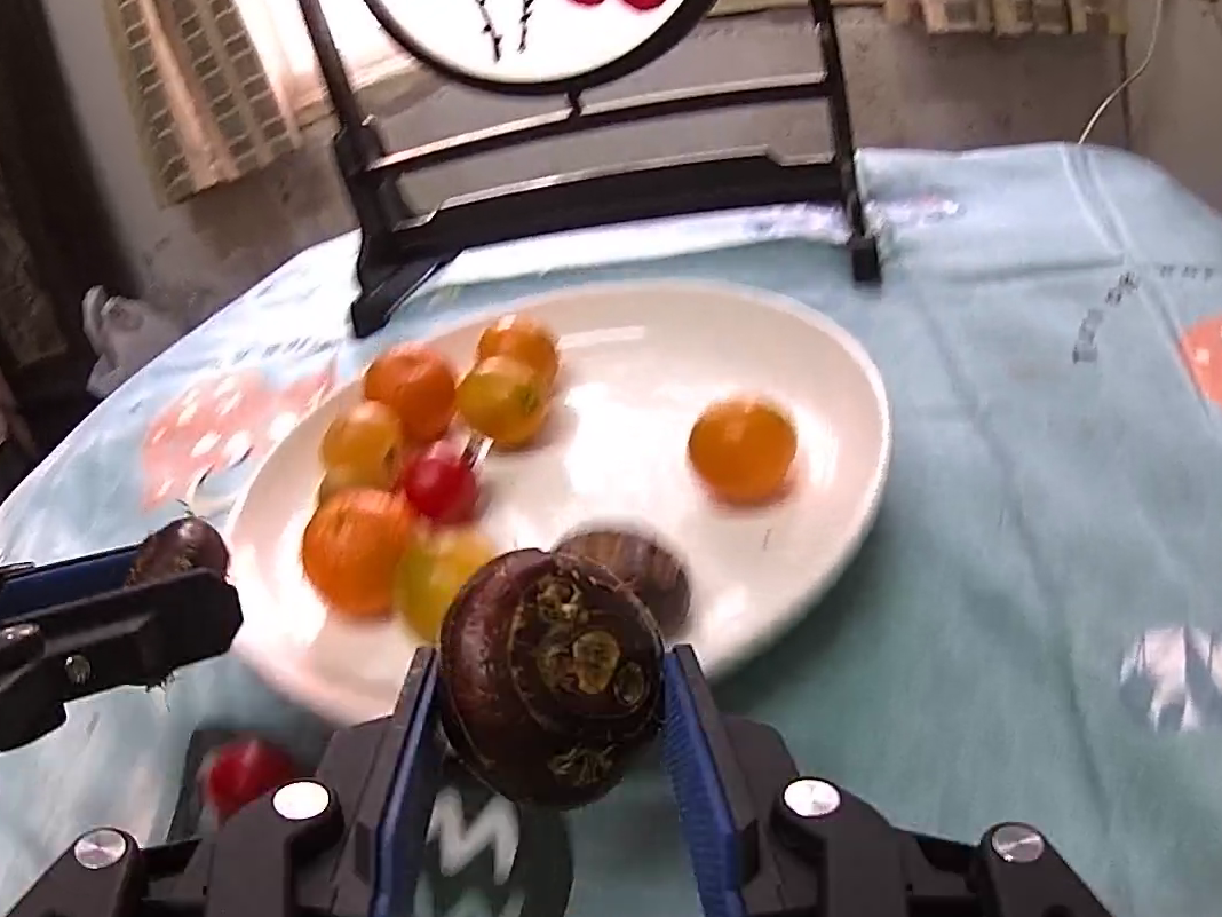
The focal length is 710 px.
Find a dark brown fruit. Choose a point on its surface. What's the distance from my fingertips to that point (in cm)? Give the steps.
Where the fingertips would meet: pixel (566, 683), depth ≈ 12.9 cm
Dark brown fruit: pixel (553, 653), depth ≈ 10.3 cm
Ahead = object depth - fingertip depth = 10.3 - 12.9 = -2.6 cm
Right of the fingertips ≈ -0.2 cm
Down from the fingertips ≈ -1.2 cm
Distance = √(ahead² + right² + down²) = √((-2.6)² + (-0.2)² + (-1.2)²) = 2.9 cm
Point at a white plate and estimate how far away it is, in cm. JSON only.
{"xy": [648, 353], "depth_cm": 32.8}
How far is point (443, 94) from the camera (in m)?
1.02
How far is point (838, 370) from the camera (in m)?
0.25
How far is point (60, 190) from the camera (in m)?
1.20
